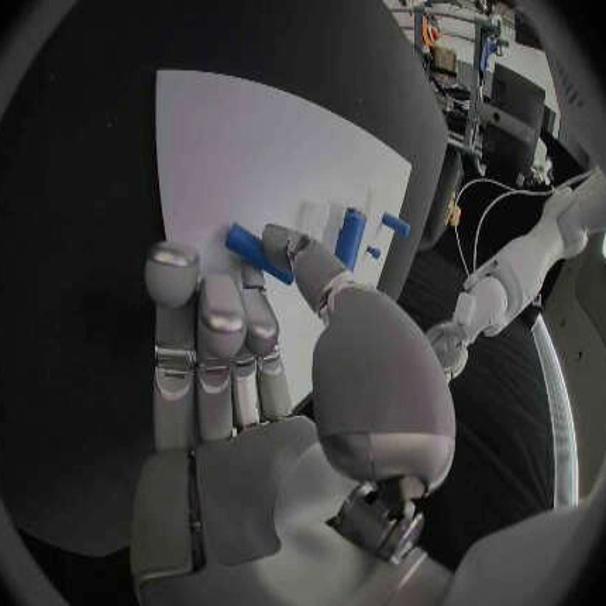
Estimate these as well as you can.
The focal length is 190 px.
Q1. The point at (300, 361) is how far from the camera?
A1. around 0.285 metres

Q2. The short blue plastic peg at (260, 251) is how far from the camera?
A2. around 0.123 metres

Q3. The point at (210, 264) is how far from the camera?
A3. around 0.120 metres

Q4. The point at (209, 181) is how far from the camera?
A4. around 0.096 metres

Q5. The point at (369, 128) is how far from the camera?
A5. around 0.179 metres

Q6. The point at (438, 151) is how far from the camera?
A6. around 0.414 metres

